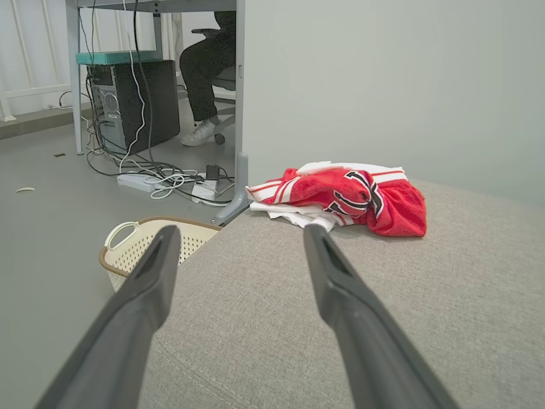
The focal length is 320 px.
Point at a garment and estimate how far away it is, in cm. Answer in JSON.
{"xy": [363, 193], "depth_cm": 33.8}
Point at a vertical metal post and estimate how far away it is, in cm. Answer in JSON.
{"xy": [9, 117], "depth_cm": 210.3}
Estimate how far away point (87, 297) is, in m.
0.826
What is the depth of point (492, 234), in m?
0.357
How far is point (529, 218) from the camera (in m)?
0.397
